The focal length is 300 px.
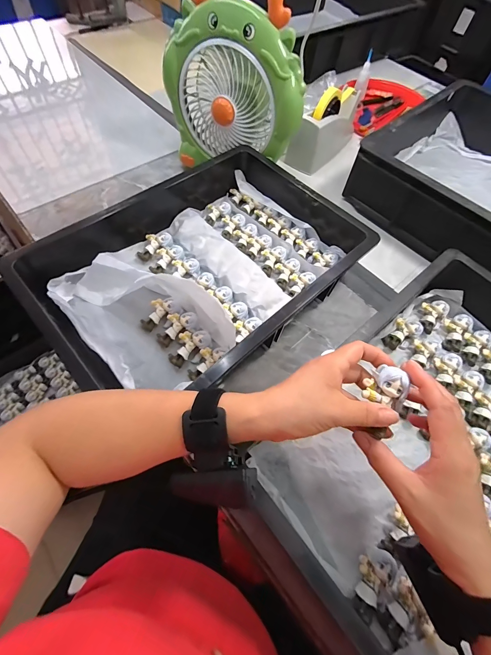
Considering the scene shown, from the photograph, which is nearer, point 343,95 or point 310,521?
point 310,521

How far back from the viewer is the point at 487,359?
0.439 m

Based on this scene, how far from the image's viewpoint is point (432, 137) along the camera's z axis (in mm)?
681

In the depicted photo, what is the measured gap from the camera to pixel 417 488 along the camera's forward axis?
0.757ft

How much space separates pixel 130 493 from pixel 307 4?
4.996ft

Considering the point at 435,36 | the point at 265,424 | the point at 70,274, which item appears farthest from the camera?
the point at 435,36

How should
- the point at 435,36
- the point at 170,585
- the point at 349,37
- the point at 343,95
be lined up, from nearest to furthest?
1. the point at 170,585
2. the point at 343,95
3. the point at 349,37
4. the point at 435,36

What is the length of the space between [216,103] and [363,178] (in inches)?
11.33

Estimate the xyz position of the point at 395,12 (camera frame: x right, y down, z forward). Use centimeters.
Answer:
(40.0, -84.3, 76.8)

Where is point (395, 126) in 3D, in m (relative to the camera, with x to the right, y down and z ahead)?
(0.274, -0.368, 0.529)

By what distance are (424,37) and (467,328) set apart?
6.875 feet

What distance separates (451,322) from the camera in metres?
0.460

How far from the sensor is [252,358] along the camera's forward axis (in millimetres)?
431

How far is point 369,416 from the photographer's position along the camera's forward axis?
0.802 ft

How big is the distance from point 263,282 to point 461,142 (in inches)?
25.53

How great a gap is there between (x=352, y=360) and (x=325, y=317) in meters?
0.215

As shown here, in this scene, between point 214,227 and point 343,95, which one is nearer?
point 214,227

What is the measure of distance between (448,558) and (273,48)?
598mm

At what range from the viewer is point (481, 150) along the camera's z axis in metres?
0.660

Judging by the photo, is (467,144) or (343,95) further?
(467,144)

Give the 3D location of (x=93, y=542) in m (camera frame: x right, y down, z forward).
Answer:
(-0.234, 0.330, 0.464)

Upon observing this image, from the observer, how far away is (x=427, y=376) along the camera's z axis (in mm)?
250

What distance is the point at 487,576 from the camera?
0.210 m
